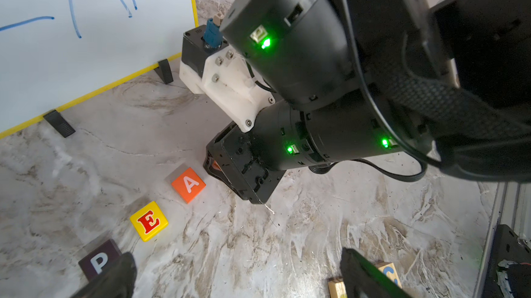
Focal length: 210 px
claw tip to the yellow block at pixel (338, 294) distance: 0.23 metres
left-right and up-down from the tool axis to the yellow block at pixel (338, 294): 0.12 metres to the right; 0.17 metres down
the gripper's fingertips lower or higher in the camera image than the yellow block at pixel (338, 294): higher
